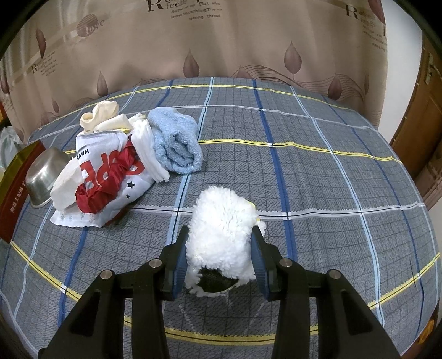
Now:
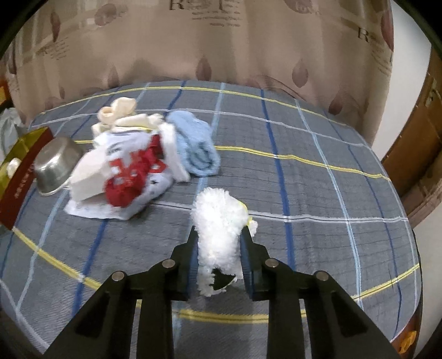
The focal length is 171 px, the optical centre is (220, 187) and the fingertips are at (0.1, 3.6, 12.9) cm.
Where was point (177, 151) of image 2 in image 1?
[152, 148]
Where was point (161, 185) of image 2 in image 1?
[138, 187]
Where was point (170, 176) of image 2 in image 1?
[149, 177]
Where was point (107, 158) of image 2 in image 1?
[79, 163]
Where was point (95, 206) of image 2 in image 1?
[77, 215]
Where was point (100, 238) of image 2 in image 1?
[81, 247]
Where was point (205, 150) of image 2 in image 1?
[183, 143]
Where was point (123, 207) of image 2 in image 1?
[95, 213]
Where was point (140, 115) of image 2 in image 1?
[118, 116]
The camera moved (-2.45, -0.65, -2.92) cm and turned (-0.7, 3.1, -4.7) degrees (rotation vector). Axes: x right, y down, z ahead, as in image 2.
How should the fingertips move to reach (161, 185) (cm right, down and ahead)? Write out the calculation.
Same point in image 1: (138, 187)
Lens distortion: too large to triangulate
Depth ≈ 18.4 cm
Right of the camera ≈ -6.6 cm
Down from the camera ≈ -0.2 cm
Offset = (right, down, depth) - fingertips = (-6.6, -0.2, 18.4) - (0.1, 3.6, 12.9) = (-6.7, -3.8, 5.5) cm
Between the fingers? no
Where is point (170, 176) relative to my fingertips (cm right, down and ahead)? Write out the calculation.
Same point in image 1: (149, 177)
Lens distortion: too large to triangulate
Depth ≈ 19.6 cm
Right of the camera ≈ -5.9 cm
Down from the camera ≈ -1.3 cm
Offset = (right, down, depth) - fingertips = (-5.9, -1.3, 19.6) - (0.1, 3.6, 12.9) = (-6.0, -4.9, 6.7) cm
Between the fingers? no
